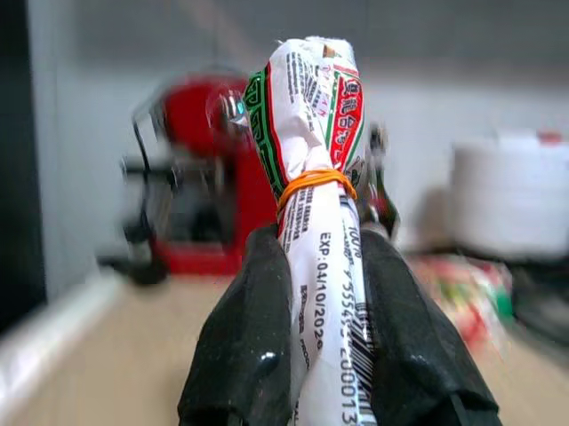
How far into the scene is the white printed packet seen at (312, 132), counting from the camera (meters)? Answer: 0.104
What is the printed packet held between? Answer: Two black gripper fingers
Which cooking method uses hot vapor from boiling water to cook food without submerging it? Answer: Steaming
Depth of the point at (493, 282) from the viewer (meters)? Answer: 0.365
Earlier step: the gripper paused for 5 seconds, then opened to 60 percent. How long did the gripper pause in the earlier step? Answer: 5 seconds
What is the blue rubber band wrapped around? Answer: The band is orange, not blue, and it is wrapped around the white printed packet.
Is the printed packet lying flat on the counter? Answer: No, it is held up between the gripper's fingers.
